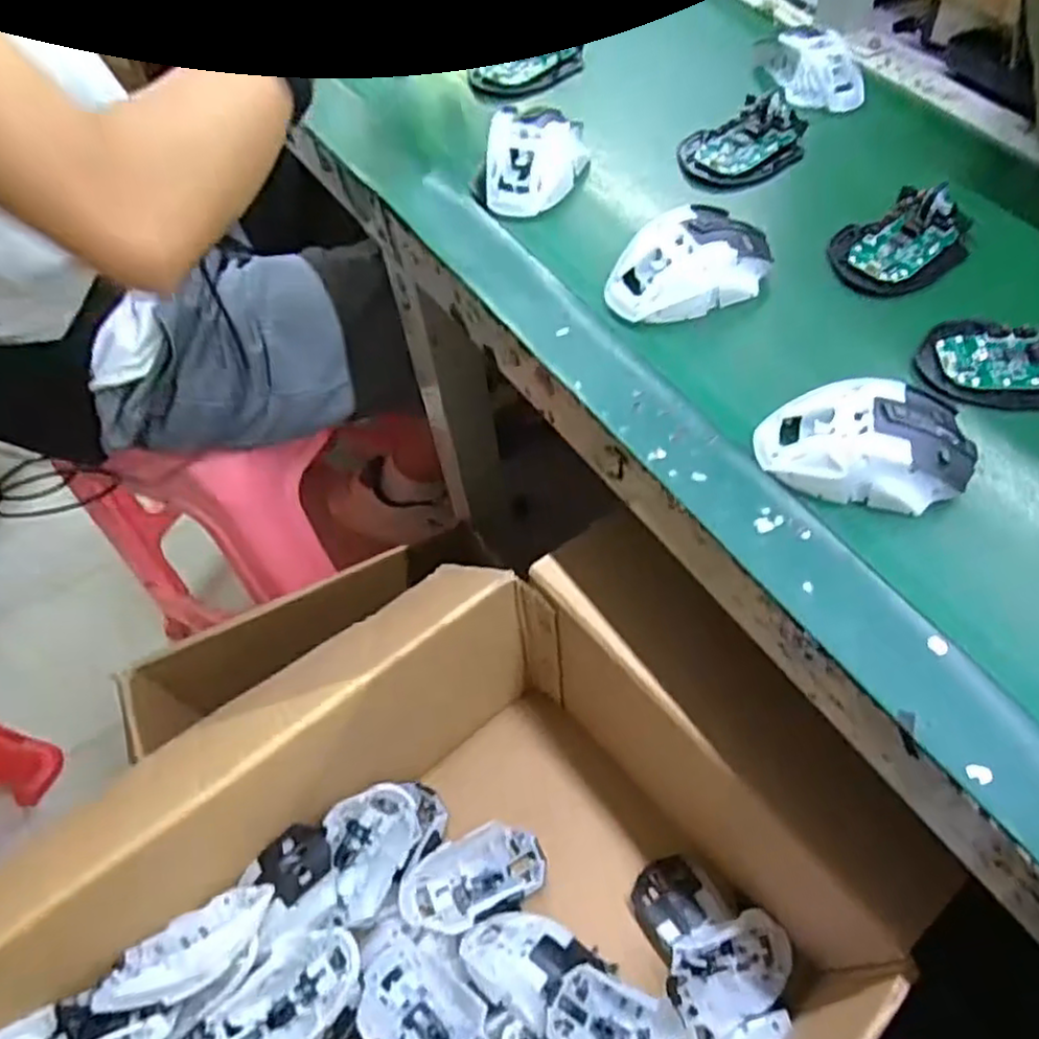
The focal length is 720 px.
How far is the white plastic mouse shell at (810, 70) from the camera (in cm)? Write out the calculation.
Endpoints: (760, 67), (861, 67)
Actual span ≈ 8.7 cm
Span in pixels = 861 - 760 = 101 px
Distance from the camera = focal length · actual span / span in pixels = 720 · 8.7 / 101 = 62.0 cm
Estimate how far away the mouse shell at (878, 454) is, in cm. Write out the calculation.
Endpoints: (756, 426), (976, 462)
Actual span ≈ 12.3 cm
Span in pixels = √((976 - 756)² + (462 - 426)²) = 223 px
Distance from the camera = focal length · actual span / span in pixels = 720 · 12.3 / 223 = 39.7 cm
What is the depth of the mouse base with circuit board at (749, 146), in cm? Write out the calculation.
Endpoints: (693, 183), (797, 112)
Actual span ≈ 9.9 cm
Span in pixels = √((797 - 693)² + (183 - 112)²) = 126 px
Distance from the camera = focal length · actual span / span in pixels = 720 · 9.9 / 126 = 56.6 cm
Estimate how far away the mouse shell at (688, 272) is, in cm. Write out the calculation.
Endpoints: (602, 296), (767, 238)
Actual span ≈ 11.3 cm
Span in pixels = √((767 - 602)² + (296 - 238)²) = 175 px
Distance from the camera = focal length · actual span / span in pixels = 720 · 11.3 / 175 = 46.5 cm
